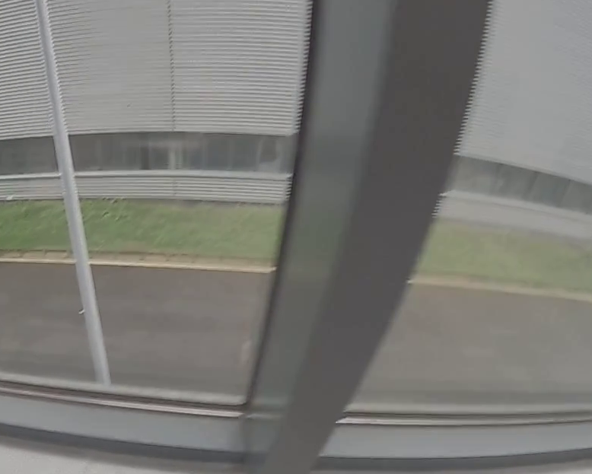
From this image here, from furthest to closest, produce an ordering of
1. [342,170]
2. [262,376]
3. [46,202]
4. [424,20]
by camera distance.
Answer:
[262,376] > [46,202] > [342,170] > [424,20]

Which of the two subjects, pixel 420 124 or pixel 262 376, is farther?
pixel 262 376

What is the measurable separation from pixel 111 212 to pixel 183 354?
0.808 feet

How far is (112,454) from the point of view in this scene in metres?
0.534

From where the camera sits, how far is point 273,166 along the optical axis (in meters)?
0.436

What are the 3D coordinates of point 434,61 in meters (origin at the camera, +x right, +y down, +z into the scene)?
(0.083, -0.098, 0.233)

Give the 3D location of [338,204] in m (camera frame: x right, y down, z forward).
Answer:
(0.031, -0.023, 0.303)

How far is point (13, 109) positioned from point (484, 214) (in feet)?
1.784

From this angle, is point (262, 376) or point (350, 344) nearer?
point (350, 344)

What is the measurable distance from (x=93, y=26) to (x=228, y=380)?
512 mm

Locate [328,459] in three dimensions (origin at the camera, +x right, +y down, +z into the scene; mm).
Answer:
(73, 346, 601)

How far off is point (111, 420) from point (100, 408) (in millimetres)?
31

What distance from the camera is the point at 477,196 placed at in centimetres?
48.1

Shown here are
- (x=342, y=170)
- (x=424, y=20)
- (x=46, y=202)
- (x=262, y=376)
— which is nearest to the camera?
(x=424, y=20)

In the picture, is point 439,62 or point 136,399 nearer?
point 439,62

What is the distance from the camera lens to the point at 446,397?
2.208ft

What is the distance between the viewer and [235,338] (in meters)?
0.550

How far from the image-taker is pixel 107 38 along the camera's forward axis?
1.117ft

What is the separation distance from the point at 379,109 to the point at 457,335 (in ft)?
1.470

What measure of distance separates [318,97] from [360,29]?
0.107 metres

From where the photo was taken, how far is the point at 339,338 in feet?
1.100

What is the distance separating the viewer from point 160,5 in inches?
13.33

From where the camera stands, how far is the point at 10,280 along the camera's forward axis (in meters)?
0.442
